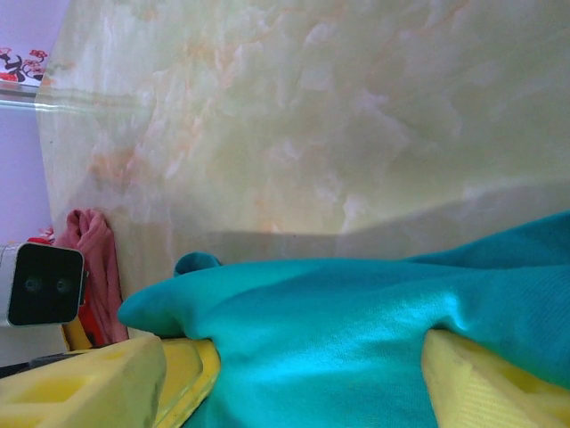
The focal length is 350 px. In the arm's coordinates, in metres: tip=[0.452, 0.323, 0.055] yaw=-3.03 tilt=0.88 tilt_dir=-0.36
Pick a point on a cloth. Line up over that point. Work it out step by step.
Cloth: pixel (317, 339)
Spot straight below the gripper: (348, 325)
Gap right in the picture ≈ -0.013 m
Gap up in the picture ≈ -0.008 m
Picture right, in the arm's axes = (cos(yaw), sin(yaw)) = (cos(-3.03), sin(-3.03)) = (-0.994, -0.111)
Picture up, in the arm's axes = (-sin(yaw), cos(yaw)) = (0.111, -0.994)
Move = gap right × picture right + gap up × picture up = -0.013 × (-0.994, -0.111) + (-0.008) × (0.111, -0.994) = (0.012, 0.009) m
New position = tip + move = (0.452, 0.323) + (0.012, 0.009) = (0.464, 0.332) m
Length of the move = √(0.012² + 0.009²) = 0.015 m
Lined up before moving (within 0.02 m)? 0.015 < 0.02, so yes
